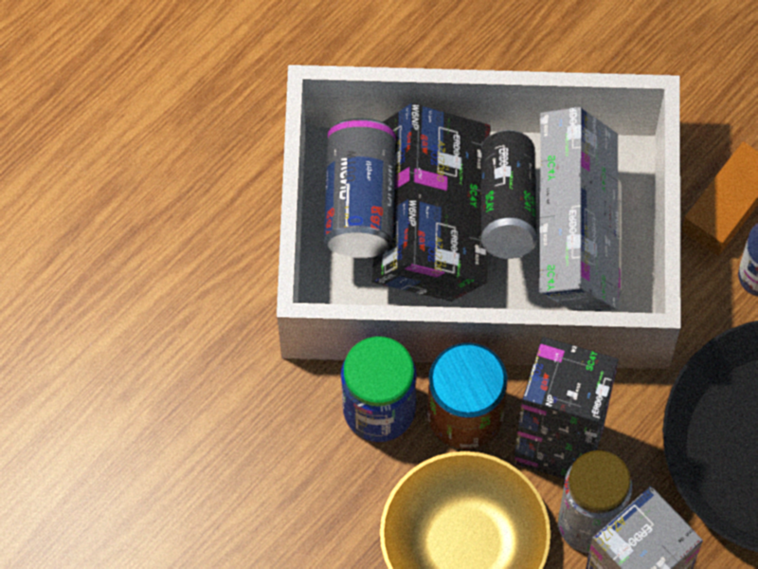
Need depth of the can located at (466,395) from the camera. About 2.80m
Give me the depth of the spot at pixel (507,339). About 2.85m
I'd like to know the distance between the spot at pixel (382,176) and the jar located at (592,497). About 0.38m
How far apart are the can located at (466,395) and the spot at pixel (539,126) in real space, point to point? About 0.34m
